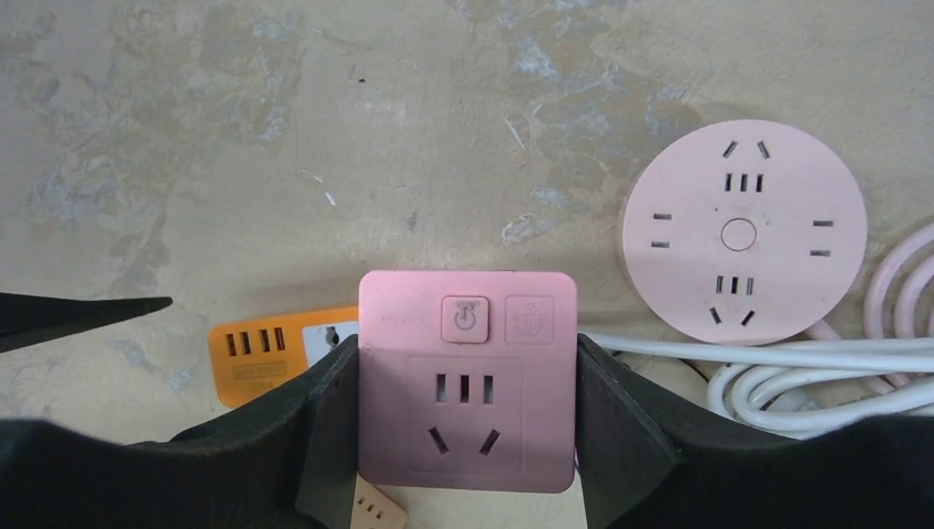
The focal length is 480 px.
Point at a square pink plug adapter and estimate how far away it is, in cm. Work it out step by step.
Position in the image: (468, 333)
Endpoints: (466, 488), (468, 271)
Span in pixels = √((468 - 466)² + (488 - 271)²) = 217 px
Actual span ≈ 5.5 cm
Depth = focal length × actual span / span in pixels = 480 × 5.5 / 217 = 12.2 cm
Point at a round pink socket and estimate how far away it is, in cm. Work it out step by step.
Position in the image: (744, 212)
Endpoints: (621, 232), (866, 232)
Span in pixels = 866 - 621 = 245 px
Actual span ≈ 10.0 cm
Depth = focal length × actual span / span in pixels = 480 × 10.0 / 245 = 19.6 cm
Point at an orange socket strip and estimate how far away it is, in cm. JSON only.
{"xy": [261, 353], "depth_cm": 26.2}
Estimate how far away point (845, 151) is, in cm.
22.5
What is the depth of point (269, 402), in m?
0.095
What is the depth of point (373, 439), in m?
0.124
